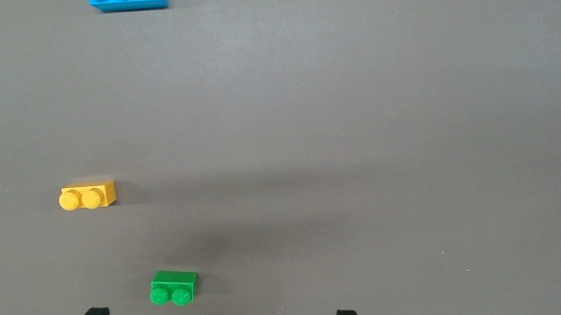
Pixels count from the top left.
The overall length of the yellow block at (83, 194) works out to 75 mm.
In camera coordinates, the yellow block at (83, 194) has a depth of 525 mm.
